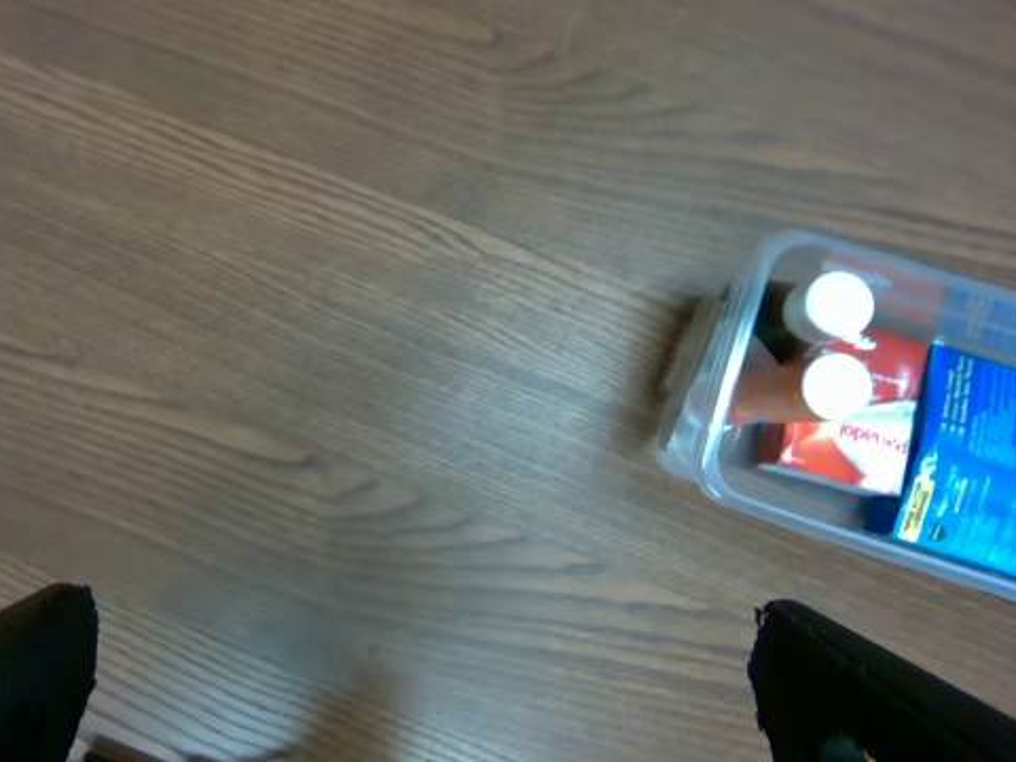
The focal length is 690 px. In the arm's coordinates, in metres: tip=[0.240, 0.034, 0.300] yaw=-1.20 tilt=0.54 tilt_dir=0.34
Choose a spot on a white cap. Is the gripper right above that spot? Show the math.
White cap: pixel (835, 382)
Where the gripper would land: (408, 484)
Error right in the picture ≈ 0.183 m
Error up in the picture ≈ 0.053 m
Picture right, in the arm's axes = (cos(yaw), sin(yaw)) = (cos(-1.20), sin(-1.20)) = (0.362, -0.932)
Picture up, in the arm's axes = (-sin(yaw), cos(yaw)) = (0.932, 0.362)
Move = error right * picture right + error up * picture up = 0.183 * (0.362, -0.932) + 0.053 * (0.932, 0.362) = (0.116, -0.151) m
Target = tip + move = (0.240, 0.034) + (0.116, -0.151) = (0.356, -0.117) m
Distance to move = sqrt(0.116^2 + (-0.151)^2) = 0.190 m
Lined up (within 0.02 m)? 0.190 >= 0.02, so no
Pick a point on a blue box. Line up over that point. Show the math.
Blue box: pixel (995, 411)
Where the gripper would land: (408, 484)
Error right in the picture ≈ 0.322 m
Error up in the picture ≈ 0.045 m
Picture right, in the arm's axes = (cos(yaw), sin(yaw)) = (cos(-1.20), sin(-1.20)) = (0.362, -0.932)
Picture up, in the arm's axes = (-sin(yaw), cos(yaw)) = (0.932, 0.362)
Move = error right * picture right + error up * picture up = 0.322 * (0.362, -0.932) + 0.045 * (0.932, 0.362) = (0.159, -0.284) m
Target = tip + move = (0.240, 0.034) + (0.159, -0.284) = (0.399, -0.250) m
Distance to move = sqrt(0.159^2 + (-0.284)^2) = 0.325 m
Lined up to begin with (within 0.02 m)? 0.325 >= 0.02, so no
